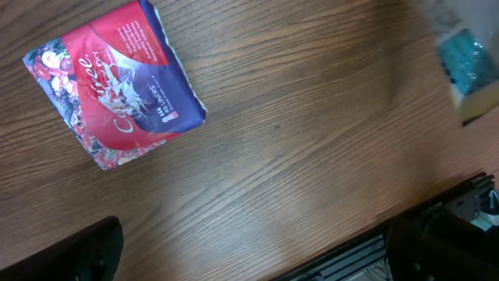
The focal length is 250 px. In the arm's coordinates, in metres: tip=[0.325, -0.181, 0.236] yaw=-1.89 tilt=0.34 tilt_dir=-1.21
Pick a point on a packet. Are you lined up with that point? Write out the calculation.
Packet: at (107, 72)
Where the gripper would land: (198, 122)
Offset right in the image ~ -0.085 m
Offset up in the image ~ 0.058 m
Image right, in the arm's axes = (cos(yaw), sin(yaw)) = (cos(-1.89), sin(-1.89)) = (-0.314, -0.949)
Image up, in the arm's axes = (-sin(yaw), cos(yaw)) = (0.949, -0.314)
Move = offset right * image right + offset up * image up = -0.085 * (-0.314, -0.949) + 0.058 * (0.949, -0.314) = (0.082, 0.062) m
New position = tip + move = (0.325, -0.181) + (0.082, 0.062) = (0.407, -0.119) m
Distance to move = sqrt(0.082**2 + 0.062**2) = 0.103 m
Lined up (within 0.02 m)? 0.103 >= 0.02, so no
